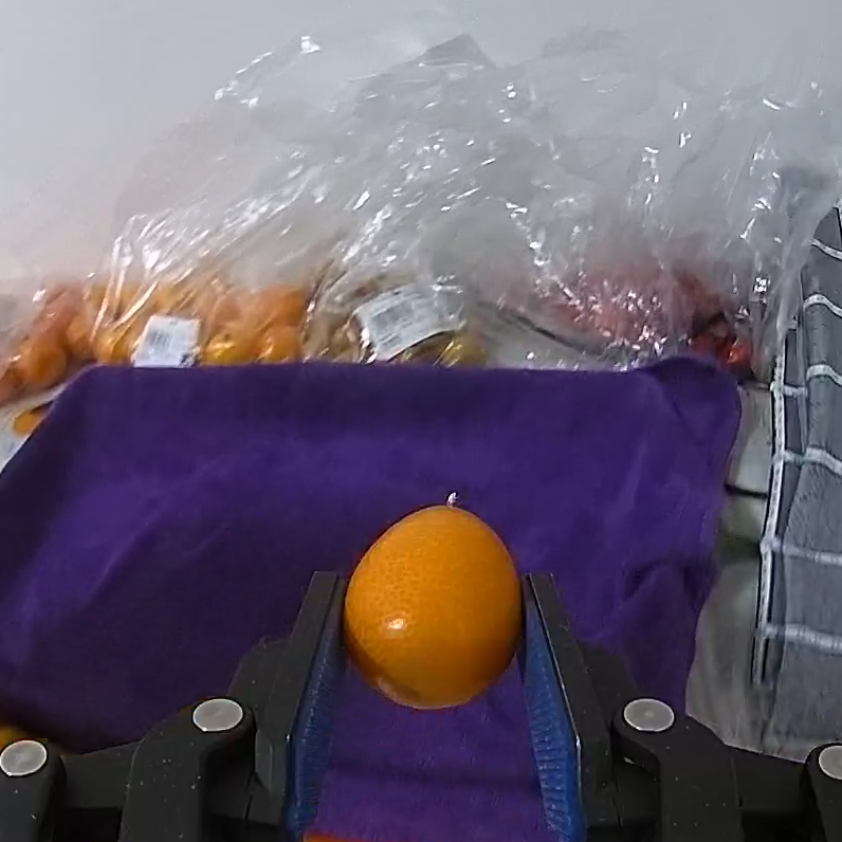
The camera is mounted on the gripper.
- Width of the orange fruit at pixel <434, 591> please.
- 3.3 centimetres
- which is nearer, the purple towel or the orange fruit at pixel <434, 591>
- The orange fruit
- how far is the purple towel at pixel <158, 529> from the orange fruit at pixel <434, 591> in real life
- 23.7 centimetres
